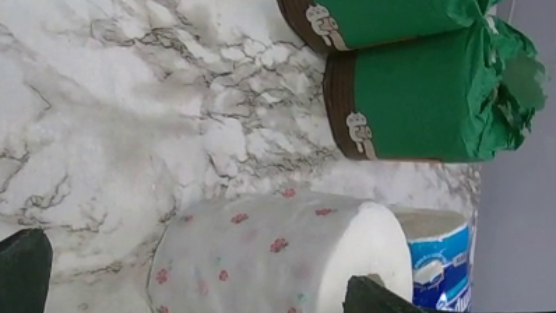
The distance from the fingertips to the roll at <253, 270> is 5in.
